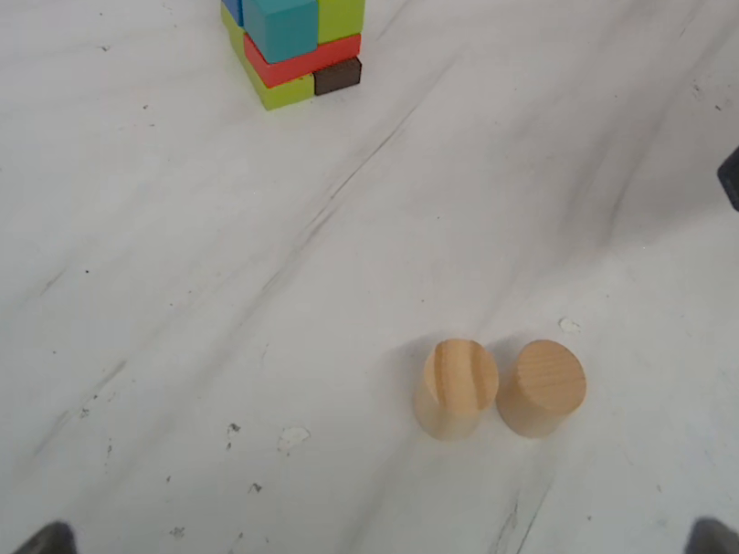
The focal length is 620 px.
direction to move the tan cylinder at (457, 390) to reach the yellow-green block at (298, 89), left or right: left
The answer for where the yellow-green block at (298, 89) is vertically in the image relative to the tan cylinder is up.
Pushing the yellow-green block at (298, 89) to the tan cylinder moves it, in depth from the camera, closer
